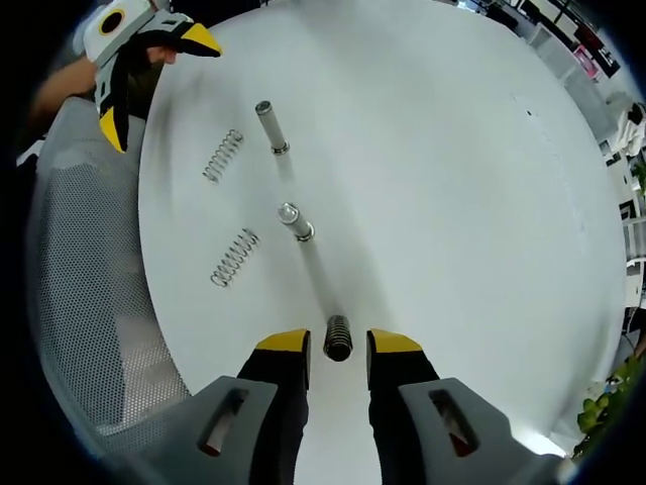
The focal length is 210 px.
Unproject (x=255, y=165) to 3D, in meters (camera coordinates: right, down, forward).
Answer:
(-0.071, -0.070, 0.185)

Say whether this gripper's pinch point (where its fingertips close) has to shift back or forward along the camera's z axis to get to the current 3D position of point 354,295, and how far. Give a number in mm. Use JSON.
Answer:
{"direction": "forward", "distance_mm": 40}

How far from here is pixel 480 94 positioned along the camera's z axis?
0.679 feet

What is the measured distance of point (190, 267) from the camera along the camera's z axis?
6.71 inches

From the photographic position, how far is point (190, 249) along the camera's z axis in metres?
0.173

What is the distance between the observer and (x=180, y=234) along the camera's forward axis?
0.576ft

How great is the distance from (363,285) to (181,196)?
0.663 feet

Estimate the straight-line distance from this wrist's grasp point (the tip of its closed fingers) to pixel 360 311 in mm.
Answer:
43

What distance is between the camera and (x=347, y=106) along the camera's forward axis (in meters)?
0.195

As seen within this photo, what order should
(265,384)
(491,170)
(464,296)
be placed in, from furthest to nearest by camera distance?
1. (491,170)
2. (464,296)
3. (265,384)

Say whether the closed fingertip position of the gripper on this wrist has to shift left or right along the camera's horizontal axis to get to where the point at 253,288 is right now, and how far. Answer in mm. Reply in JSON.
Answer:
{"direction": "left", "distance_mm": 68}

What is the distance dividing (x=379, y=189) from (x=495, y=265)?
0.141m

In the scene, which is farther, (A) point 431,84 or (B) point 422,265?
(A) point 431,84

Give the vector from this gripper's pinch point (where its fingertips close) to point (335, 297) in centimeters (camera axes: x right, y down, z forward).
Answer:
(-0.1, -1.6, 4.0)

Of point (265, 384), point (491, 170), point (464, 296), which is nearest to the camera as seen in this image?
point (265, 384)

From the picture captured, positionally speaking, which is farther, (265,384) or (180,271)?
(180,271)

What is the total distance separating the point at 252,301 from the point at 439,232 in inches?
6.76

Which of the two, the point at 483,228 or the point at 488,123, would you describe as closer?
the point at 483,228

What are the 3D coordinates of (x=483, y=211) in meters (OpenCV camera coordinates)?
(0.155, -0.029, 0.176)

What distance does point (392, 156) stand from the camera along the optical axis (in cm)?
18.5

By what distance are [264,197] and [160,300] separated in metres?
0.158

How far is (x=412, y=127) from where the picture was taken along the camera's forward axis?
19.1cm

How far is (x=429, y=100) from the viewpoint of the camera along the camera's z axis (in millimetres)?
199

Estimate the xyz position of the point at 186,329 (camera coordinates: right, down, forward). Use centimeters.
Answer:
(-14.2, 8.8, 16.1)

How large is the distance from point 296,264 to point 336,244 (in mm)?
36

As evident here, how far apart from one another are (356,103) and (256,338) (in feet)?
0.821

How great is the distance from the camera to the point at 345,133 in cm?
18.9
